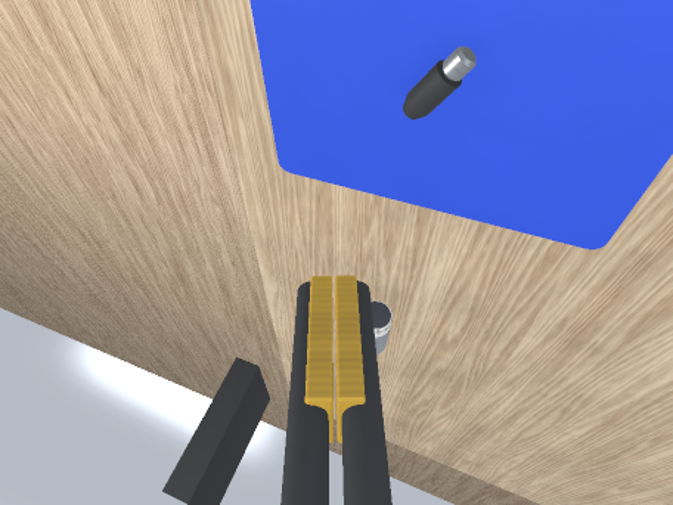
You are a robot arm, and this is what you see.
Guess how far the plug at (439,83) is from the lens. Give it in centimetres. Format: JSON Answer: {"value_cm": 22.8}
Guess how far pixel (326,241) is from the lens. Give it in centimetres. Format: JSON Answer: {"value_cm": 40.5}
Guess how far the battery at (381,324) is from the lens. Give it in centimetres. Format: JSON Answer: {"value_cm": 43.5}
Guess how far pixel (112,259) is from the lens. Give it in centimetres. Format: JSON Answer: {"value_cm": 253.5}
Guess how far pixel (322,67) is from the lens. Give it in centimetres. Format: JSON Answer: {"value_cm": 26.5}
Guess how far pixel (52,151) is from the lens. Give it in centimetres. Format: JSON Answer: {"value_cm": 184.2}
